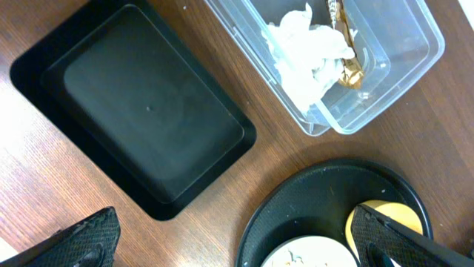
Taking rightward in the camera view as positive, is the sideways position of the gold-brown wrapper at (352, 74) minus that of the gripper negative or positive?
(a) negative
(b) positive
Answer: b
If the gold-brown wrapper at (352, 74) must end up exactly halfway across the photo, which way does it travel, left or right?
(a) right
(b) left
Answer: b
